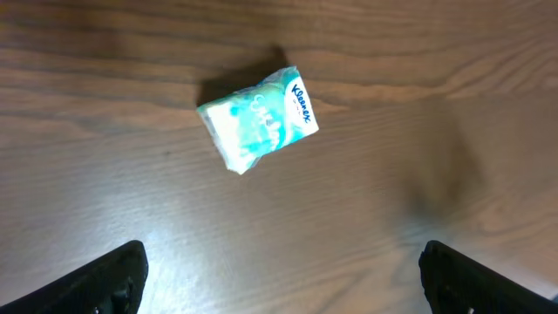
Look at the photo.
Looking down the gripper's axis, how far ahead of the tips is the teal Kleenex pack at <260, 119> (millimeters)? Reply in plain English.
For the fingertips to be even with the teal Kleenex pack at <260, 119>, the arm must advance 105 mm.

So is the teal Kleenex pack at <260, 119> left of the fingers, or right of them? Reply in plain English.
To line up with the teal Kleenex pack at <260, 119>, the gripper must shift left.

